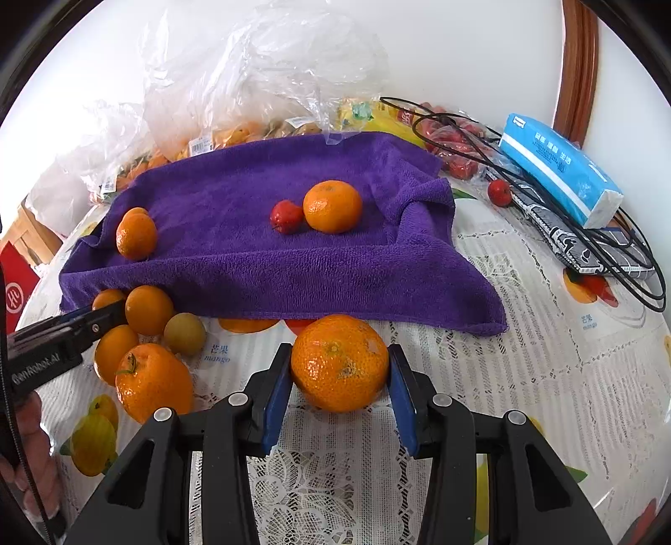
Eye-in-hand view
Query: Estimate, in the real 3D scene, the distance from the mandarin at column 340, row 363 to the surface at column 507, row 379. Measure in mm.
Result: 92 millimetres
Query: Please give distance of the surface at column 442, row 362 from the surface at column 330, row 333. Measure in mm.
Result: 63 millimetres
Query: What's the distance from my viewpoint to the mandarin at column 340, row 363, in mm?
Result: 95 millimetres
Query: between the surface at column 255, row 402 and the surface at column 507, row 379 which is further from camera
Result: the surface at column 507, row 379
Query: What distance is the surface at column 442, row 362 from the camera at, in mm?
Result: 121 millimetres
